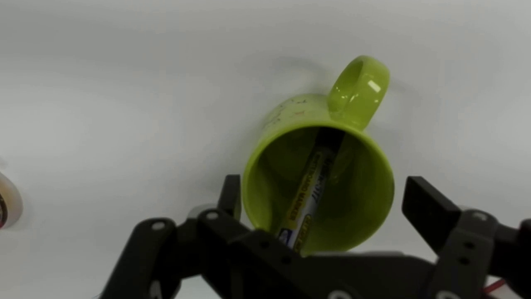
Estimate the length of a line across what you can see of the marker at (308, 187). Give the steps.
True size: about 1.6 cm
Edges: (300, 184), (322, 193)
Size in the image = sqrt((322 - 300)^2 + (193 - 184)^2) = 24 px
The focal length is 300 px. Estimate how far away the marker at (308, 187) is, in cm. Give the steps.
Distance from the camera = focal length * true size / size in the image = 300 * 1.6 / 24 = 20.0 cm
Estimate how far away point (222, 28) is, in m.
0.238
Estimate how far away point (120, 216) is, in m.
0.311
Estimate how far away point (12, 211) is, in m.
0.308
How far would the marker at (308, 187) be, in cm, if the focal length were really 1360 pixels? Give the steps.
Distance from the camera = focal length * true size / size in the image = 1360 * 1.6 / 24 = 90.7 cm
